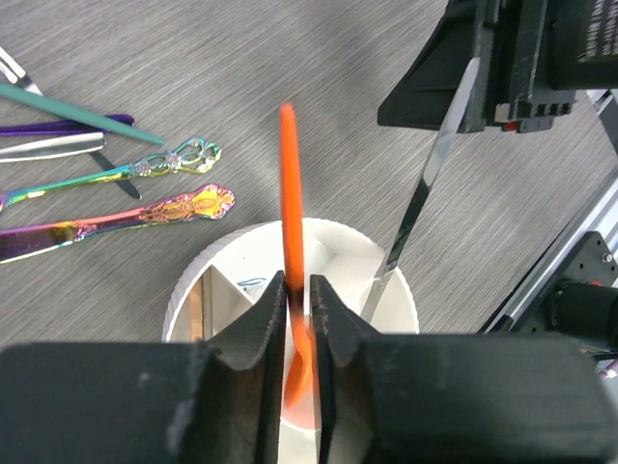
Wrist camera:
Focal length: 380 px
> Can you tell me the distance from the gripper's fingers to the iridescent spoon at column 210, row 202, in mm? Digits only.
149
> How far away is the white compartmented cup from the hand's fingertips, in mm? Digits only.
125
